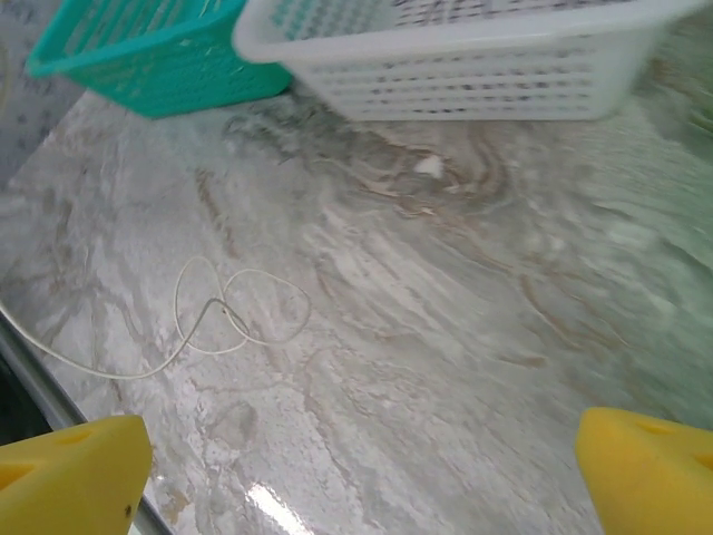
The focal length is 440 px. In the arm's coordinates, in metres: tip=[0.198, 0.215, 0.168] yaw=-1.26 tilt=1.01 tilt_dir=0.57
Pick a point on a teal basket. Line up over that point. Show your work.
Teal basket: at (157, 56)
Going straight down, the gripper lands at: (479, 476)
Error right in the image ~ -0.195 m
Error up in the image ~ 0.312 m
Image right, in the arm's axes = (cos(yaw), sin(yaw)) = (cos(-1.26), sin(-1.26)) = (0.306, -0.952)
Image up, in the arm's axes = (-sin(yaw), cos(yaw)) = (0.952, 0.306)
Move = error right * image right + error up * image up = -0.195 * (0.306, -0.952) + 0.312 * (0.952, 0.306) = (0.237, 0.281) m
Target = tip + move = (0.198, 0.215) + (0.237, 0.281) = (0.435, 0.496) m
Distance to move = sqrt(0.237**2 + 0.281**2) = 0.368 m
Lined up before the move (within 0.02 m)? 0.368 >= 0.02, so no
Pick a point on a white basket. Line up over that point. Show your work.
White basket: at (476, 83)
Going straight down, the gripper lands at: (479, 476)
Error right in the image ~ 0.039 m
Error up in the image ~ 0.202 m
Image right, in the arm's axes = (cos(yaw), sin(yaw)) = (cos(-1.26), sin(-1.26)) = (0.306, -0.952)
Image up, in the arm's axes = (-sin(yaw), cos(yaw)) = (0.952, 0.306)
Move = error right * image right + error up * image up = 0.039 * (0.306, -0.952) + 0.202 * (0.952, 0.306) = (0.204, 0.025) m
Target = tip + move = (0.198, 0.215) + (0.204, 0.025) = (0.402, 0.240) m
Distance to move = sqrt(0.204**2 + 0.025**2) = 0.206 m
Lined up before the move (within 0.02 m)? 0.206 >= 0.02, so no
